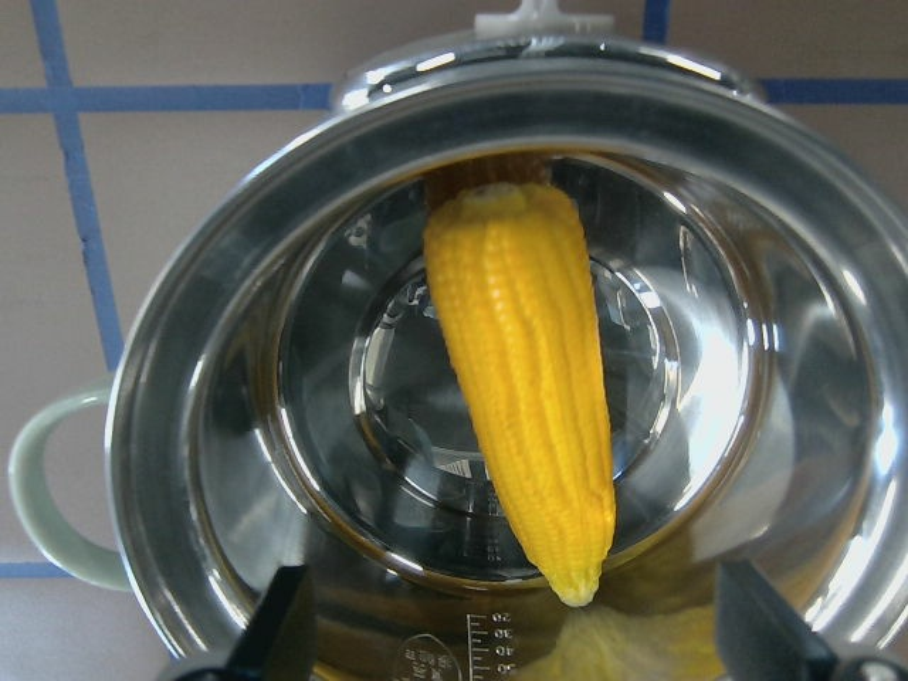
[request] I need the approach-axis distance from the fingertips to the corn at (x=505, y=244).
A) 9 cm B) 5 cm C) 15 cm D) 27 cm
[reply] B
[request] Which way to the pot at (x=288, y=424) from the tool tip, left or right?
A) left B) right
[reply] A
[request] How far forward of the tool tip is the pot at (x=288, y=424), along the tool axis?
A) 4 cm B) 6 cm C) 15 cm D) 9 cm
[reply] D
[request] Is the closest approach of the TCP's axis to the corn at (x=505, y=244) within 4.6 cm?
A) Yes B) No
[reply] B
[request] which way in the cam pic up or down so the jaws face the pot at (x=288, y=424)
A) down B) up
[reply] B
